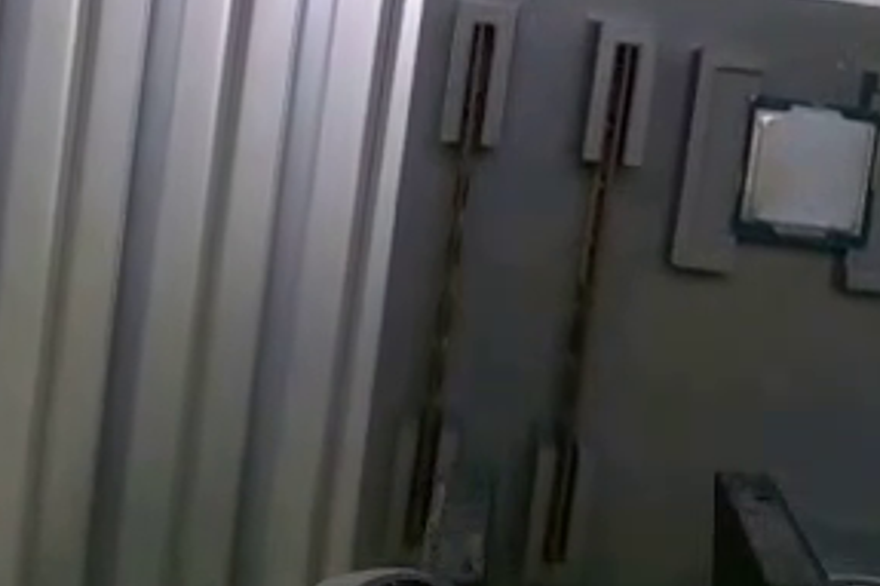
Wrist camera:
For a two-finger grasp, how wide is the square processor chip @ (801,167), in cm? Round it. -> 3 cm
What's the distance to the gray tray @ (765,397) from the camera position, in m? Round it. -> 0.33 m
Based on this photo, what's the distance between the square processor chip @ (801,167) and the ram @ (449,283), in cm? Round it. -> 10 cm
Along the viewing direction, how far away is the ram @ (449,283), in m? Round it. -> 0.32 m
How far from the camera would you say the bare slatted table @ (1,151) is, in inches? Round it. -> 13 in
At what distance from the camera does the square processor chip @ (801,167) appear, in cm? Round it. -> 31 cm
